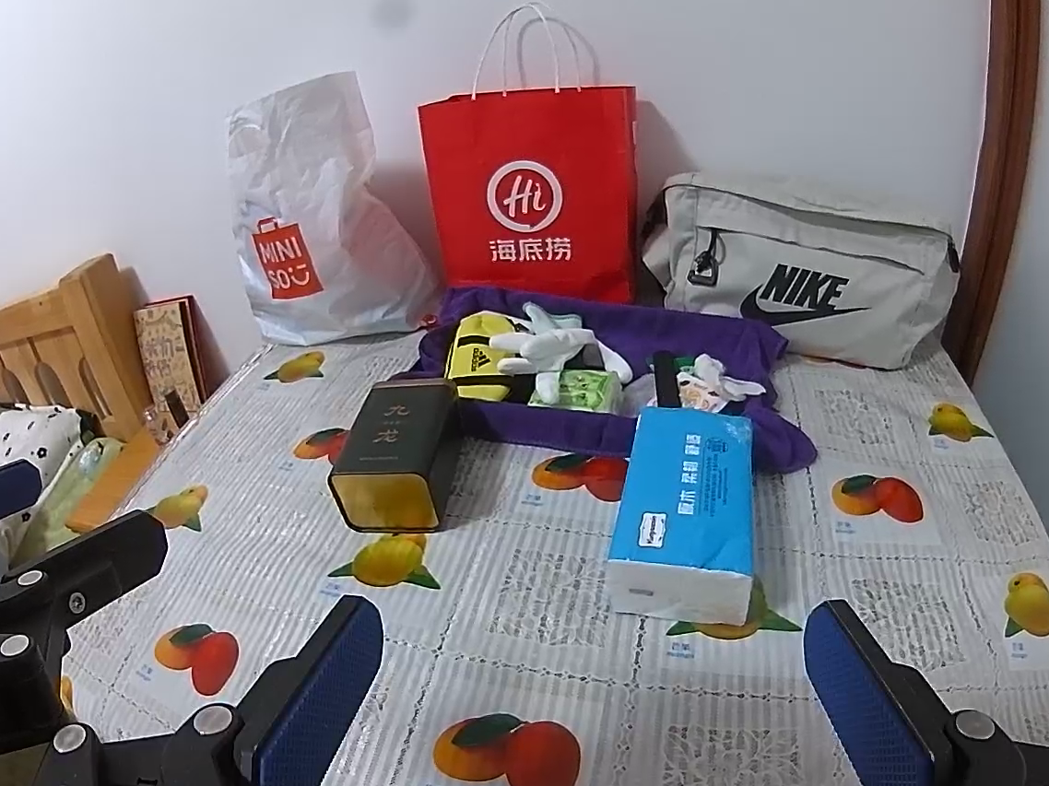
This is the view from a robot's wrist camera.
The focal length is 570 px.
### Which way should a virtual pan shift the view, left or right, so that the blue tissue pack drifts toward the edge?
1) left 2) right
1

### If a pan meant to centre the blue tissue pack went the wrong way, which edge of the view would the blue tissue pack drift toward, left or right?
1) left 2) right
2

### If you stood beside the camera facing the same way as the lens, which side is the purple towel at [748, 347] on, right or left?
1) left 2) right
2

